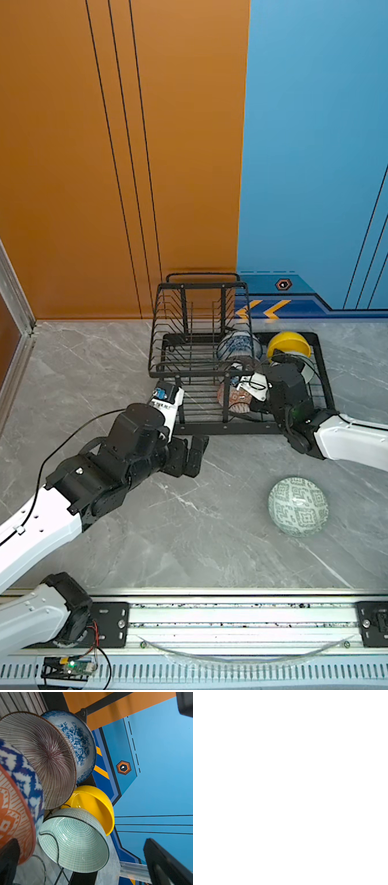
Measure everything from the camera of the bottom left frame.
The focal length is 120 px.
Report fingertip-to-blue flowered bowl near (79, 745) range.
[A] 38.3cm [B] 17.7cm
[B]

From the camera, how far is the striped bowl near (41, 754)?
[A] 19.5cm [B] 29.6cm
[A]

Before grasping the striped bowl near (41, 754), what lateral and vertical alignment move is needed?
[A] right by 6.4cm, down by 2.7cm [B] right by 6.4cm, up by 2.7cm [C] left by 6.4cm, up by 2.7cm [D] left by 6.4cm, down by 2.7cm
[C]

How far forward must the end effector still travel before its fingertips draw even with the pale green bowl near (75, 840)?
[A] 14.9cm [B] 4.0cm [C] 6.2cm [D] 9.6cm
[D]

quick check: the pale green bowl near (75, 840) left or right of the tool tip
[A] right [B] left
[B]

